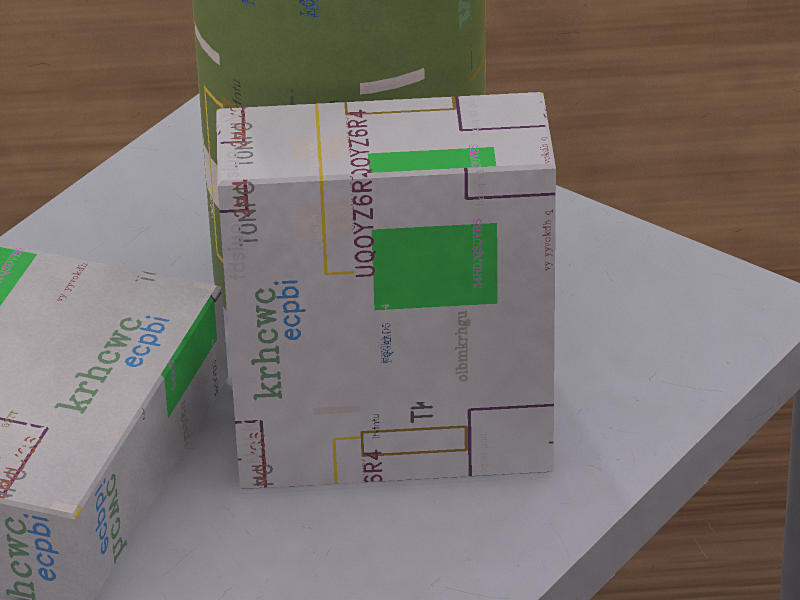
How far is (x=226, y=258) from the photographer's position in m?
0.650

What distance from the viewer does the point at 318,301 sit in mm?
658

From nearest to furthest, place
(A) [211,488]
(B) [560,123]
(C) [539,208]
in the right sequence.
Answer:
(C) [539,208], (A) [211,488], (B) [560,123]

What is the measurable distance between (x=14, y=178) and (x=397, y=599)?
65.1 cm

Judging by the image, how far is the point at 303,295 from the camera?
2.155 feet

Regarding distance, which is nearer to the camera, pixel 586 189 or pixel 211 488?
pixel 211 488

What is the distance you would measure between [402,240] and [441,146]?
2.1cm

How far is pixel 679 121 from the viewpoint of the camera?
1287 mm

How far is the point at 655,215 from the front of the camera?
131.6 cm

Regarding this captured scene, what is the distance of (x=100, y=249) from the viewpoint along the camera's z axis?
2.501 ft

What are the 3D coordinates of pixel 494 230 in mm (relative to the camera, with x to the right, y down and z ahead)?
(20, -15, 649)

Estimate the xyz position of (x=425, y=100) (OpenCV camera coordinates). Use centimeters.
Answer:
(0.5, -4.3, 66.0)

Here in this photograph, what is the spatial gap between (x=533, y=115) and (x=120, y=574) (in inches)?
5.25

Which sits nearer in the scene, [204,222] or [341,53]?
[341,53]

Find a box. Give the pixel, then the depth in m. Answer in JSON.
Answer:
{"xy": [389, 288], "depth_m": 0.657}

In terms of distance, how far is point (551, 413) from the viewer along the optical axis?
2.233 feet

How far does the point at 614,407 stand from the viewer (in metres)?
0.710

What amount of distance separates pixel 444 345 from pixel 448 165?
46 mm
